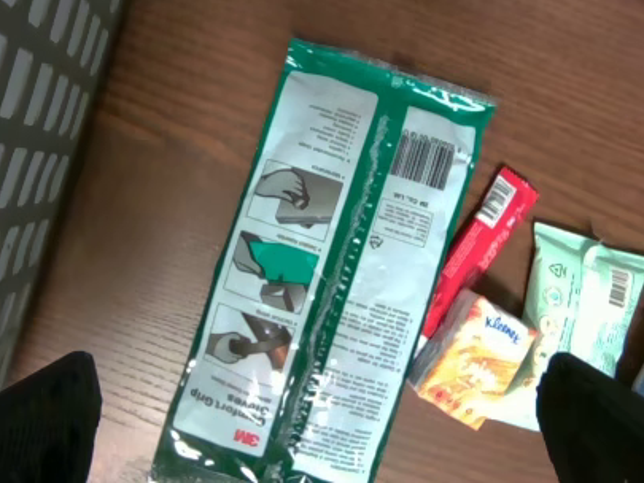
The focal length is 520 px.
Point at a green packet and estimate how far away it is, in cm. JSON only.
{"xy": [368, 151], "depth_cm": 32.6}
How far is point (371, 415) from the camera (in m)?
0.323
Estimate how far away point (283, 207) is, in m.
0.321
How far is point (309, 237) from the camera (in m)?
0.321
